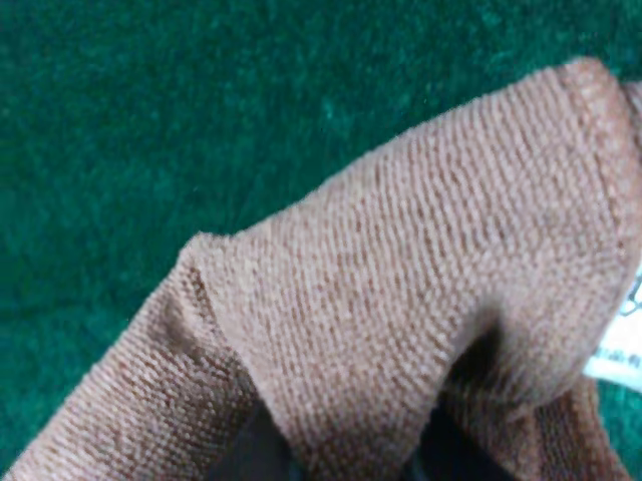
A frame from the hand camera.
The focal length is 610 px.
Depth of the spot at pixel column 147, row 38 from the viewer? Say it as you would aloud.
Twenty-four centimetres
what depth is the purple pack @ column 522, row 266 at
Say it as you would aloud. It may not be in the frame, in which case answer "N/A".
N/A
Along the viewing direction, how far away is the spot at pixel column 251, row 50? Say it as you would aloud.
Twenty-three centimetres
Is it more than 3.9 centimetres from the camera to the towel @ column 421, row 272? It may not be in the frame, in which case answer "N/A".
Yes
